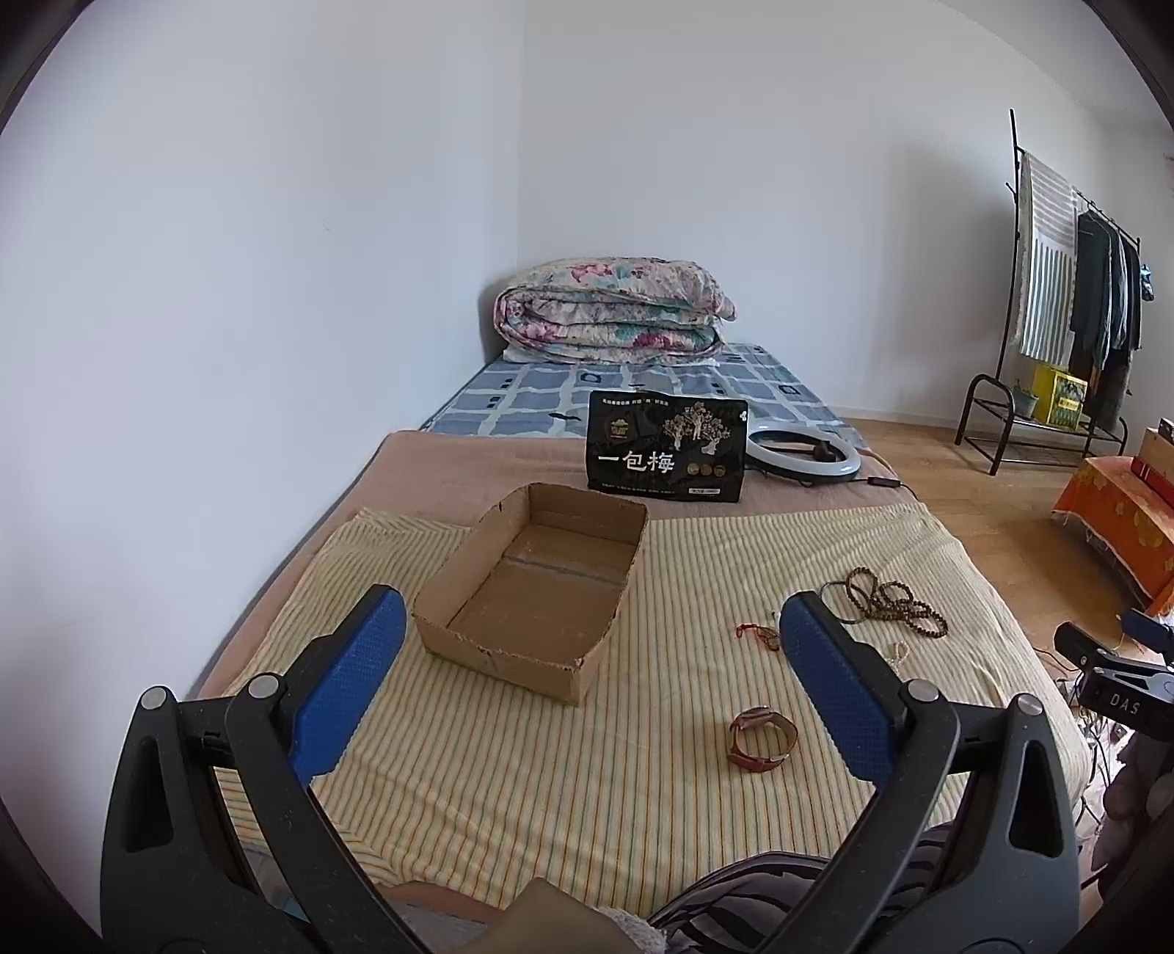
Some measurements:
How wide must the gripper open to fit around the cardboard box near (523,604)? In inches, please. approx. 7.1 in
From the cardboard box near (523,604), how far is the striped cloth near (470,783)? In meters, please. approx. 0.208 m
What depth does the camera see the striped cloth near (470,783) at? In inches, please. approx. 11.1 in
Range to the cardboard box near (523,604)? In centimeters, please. approx. 46.2 cm
